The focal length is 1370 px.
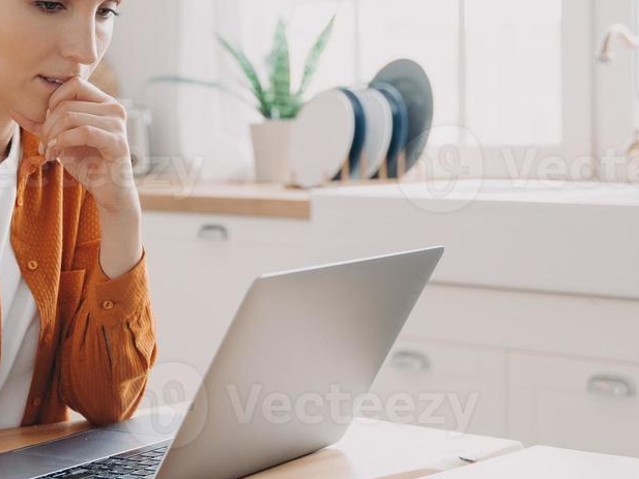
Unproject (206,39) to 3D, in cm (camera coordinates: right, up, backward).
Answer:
(-29, 51, -345)

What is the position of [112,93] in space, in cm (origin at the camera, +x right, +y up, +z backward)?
(-58, 41, -377)

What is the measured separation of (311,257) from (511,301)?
0.48 m

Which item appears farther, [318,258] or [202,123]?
[202,123]

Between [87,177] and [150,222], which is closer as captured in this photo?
[87,177]

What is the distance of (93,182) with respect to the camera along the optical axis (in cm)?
140

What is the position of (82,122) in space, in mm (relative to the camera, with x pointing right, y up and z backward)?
(-239, 118, -1361)

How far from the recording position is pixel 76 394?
143cm

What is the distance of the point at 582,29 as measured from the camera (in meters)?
3.00

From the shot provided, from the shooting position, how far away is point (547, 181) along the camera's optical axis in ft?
9.93

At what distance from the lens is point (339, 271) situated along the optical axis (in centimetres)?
106

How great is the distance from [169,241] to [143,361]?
5.25ft

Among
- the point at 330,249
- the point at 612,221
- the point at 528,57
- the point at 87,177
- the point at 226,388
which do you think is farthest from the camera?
the point at 528,57

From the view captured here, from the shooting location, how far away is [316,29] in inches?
139

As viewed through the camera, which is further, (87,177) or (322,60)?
(322,60)

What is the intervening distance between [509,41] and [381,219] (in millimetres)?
802

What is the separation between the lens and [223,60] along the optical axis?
3.44m

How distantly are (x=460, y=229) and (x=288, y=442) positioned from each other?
128cm

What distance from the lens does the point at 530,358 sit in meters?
2.34

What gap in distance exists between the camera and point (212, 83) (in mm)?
3420

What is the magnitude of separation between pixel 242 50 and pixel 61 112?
6.68ft

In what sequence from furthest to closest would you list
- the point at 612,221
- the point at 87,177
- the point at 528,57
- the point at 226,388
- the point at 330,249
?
the point at 528,57 > the point at 330,249 > the point at 612,221 > the point at 87,177 > the point at 226,388

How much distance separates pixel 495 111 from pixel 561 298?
97 centimetres
